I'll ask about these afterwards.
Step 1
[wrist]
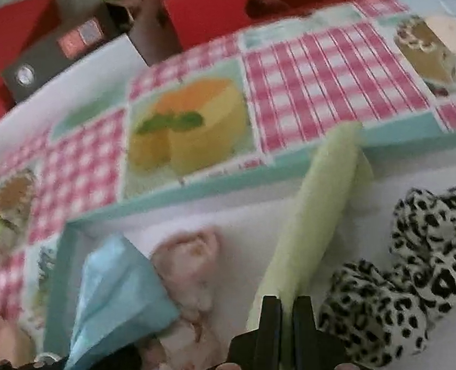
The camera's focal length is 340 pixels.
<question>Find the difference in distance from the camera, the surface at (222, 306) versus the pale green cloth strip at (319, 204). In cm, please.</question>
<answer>about 3.1 centimeters</answer>
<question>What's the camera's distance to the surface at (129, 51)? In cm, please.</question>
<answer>about 36.7 centimeters</answer>
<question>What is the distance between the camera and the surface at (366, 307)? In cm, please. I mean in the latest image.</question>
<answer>about 11.2 centimeters</answer>
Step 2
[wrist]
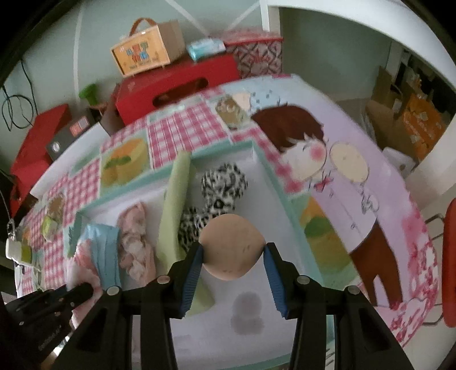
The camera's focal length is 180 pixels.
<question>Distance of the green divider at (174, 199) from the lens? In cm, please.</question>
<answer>about 16.7 centimeters</answer>
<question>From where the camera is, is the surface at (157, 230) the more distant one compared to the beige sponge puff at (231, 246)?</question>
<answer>yes</answer>
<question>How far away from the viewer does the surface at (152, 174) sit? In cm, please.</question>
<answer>about 19.8 centimeters</answer>
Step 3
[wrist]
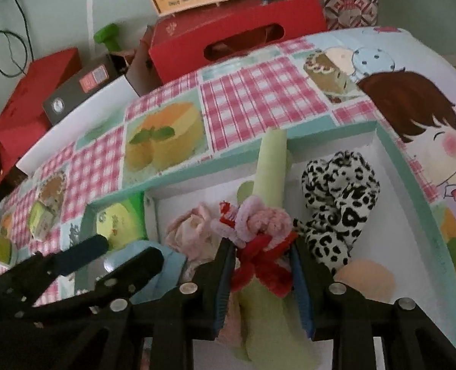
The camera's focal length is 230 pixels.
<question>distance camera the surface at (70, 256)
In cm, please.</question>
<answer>about 14.8 centimeters</answer>
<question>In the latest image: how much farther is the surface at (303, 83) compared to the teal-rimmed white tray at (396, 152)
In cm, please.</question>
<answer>about 9.7 centimeters</answer>
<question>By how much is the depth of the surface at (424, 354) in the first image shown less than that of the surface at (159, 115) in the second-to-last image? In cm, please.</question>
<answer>17.8 centimeters</answer>
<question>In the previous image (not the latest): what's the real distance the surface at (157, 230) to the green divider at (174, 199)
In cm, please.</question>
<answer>about 5.4 centimeters</answer>
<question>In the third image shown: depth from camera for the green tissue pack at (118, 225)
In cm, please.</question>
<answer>about 18.8 centimeters</answer>
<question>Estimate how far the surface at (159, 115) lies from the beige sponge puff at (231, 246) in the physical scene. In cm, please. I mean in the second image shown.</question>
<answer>about 30.7 centimeters</answer>
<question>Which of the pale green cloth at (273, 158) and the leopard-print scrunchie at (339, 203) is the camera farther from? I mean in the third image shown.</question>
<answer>the pale green cloth</answer>
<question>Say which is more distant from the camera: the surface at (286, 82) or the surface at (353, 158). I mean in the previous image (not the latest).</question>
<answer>the surface at (286, 82)</answer>
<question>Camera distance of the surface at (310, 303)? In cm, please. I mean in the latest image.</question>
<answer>about 6.8 centimeters</answer>
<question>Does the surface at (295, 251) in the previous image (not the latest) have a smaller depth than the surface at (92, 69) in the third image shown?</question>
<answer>yes</answer>
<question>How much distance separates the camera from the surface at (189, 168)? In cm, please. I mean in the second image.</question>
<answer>about 18.7 centimeters</answer>
